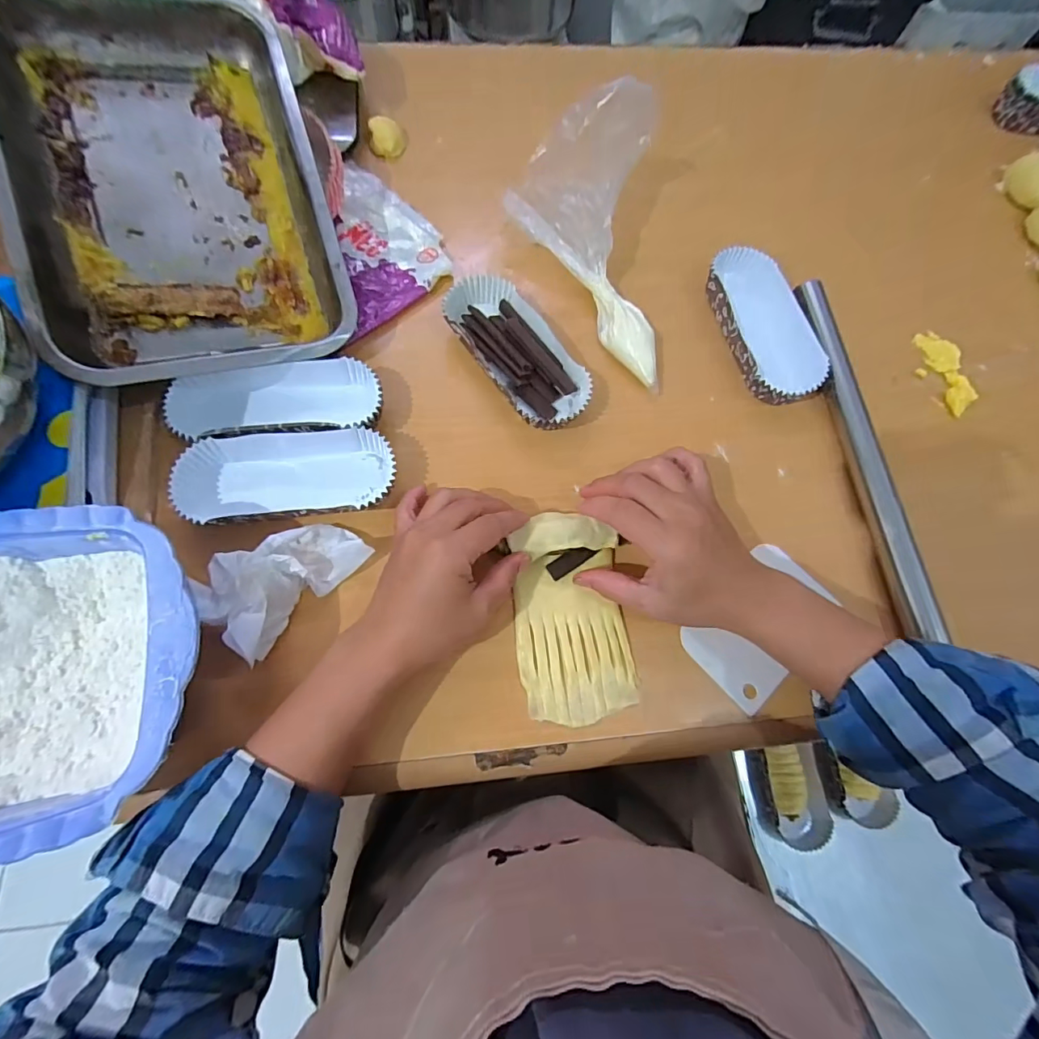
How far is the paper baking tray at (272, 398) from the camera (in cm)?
36.2
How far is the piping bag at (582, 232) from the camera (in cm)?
40.3
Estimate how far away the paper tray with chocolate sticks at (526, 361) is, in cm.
39.4
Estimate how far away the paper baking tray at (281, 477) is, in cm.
34.4
